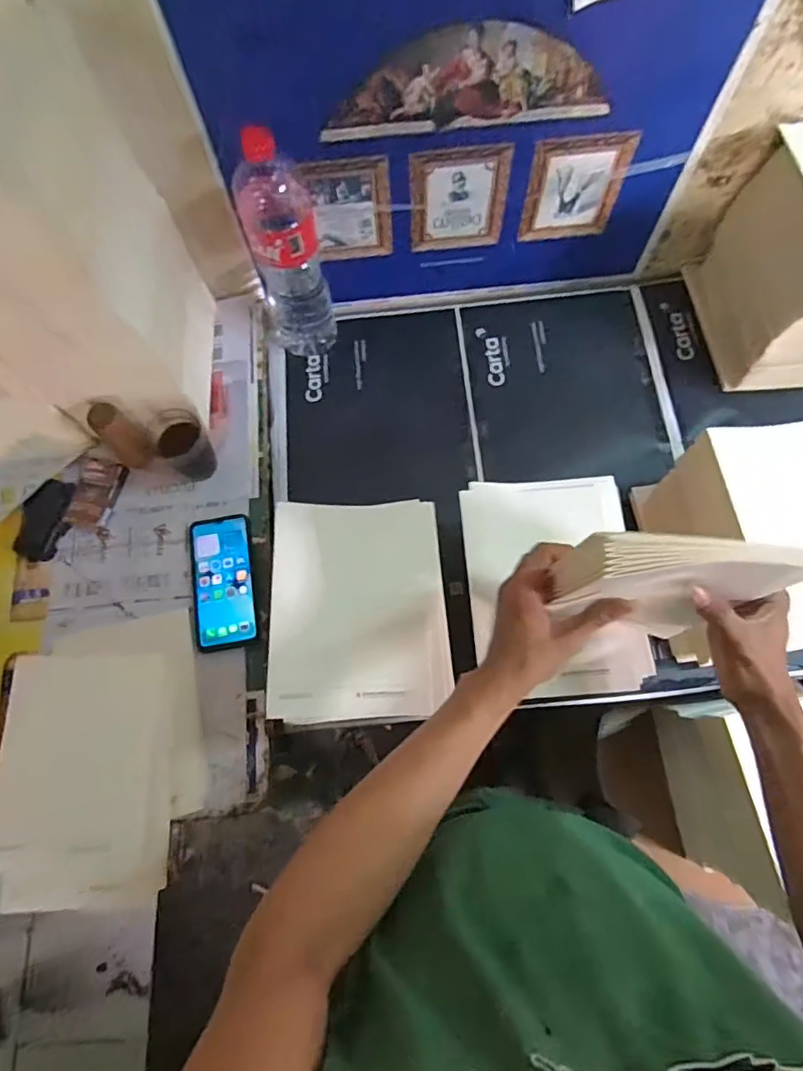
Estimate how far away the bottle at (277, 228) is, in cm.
72.1
